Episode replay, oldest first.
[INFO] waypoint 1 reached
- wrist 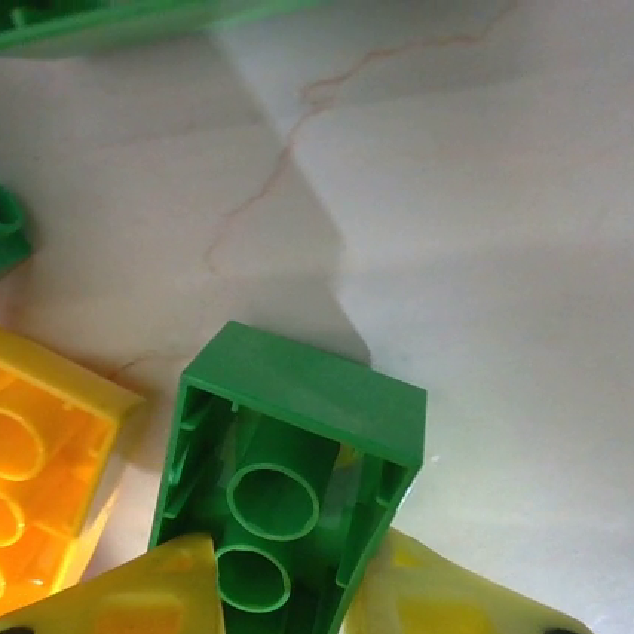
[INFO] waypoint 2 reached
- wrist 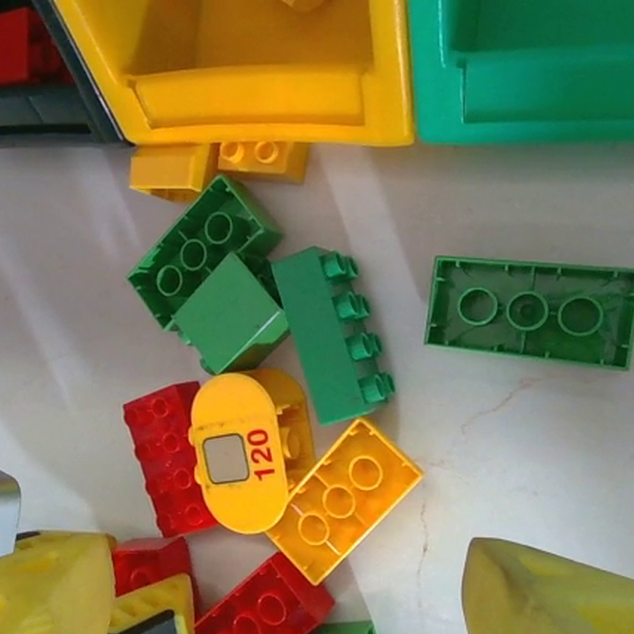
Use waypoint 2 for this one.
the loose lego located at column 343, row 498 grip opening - 0.031 meters
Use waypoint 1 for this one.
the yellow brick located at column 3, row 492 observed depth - 0.091 meters
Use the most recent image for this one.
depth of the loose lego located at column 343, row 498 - 0.224 meters
